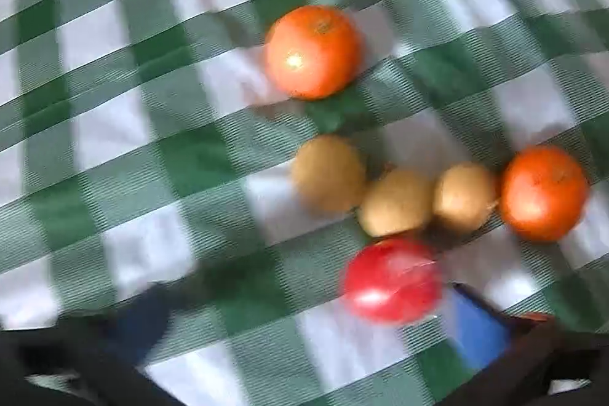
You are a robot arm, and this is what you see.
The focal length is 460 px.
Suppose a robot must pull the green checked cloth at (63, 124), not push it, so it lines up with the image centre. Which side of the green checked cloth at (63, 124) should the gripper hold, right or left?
right
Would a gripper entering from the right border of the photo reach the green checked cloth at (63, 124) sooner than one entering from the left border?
no
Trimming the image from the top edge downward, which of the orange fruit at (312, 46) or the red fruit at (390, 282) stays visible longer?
the red fruit
